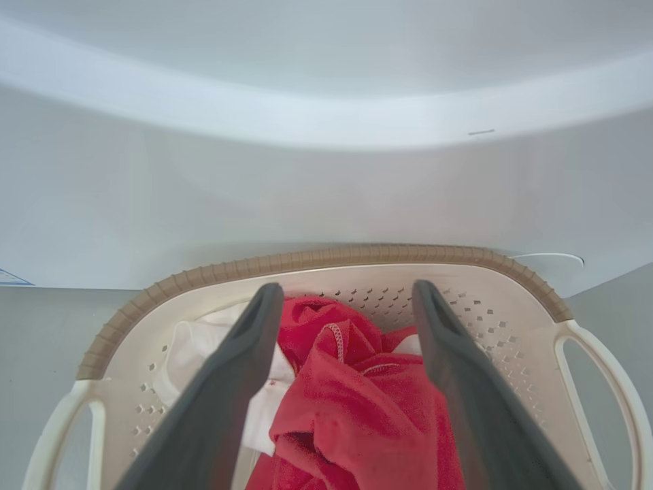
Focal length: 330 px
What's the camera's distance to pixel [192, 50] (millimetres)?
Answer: 113
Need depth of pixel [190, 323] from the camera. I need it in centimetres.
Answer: 22.5
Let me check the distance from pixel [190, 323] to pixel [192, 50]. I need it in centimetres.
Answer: 16.8
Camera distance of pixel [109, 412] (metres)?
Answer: 0.207
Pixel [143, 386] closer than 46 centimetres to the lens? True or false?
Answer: True.
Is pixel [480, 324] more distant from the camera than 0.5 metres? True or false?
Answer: False.
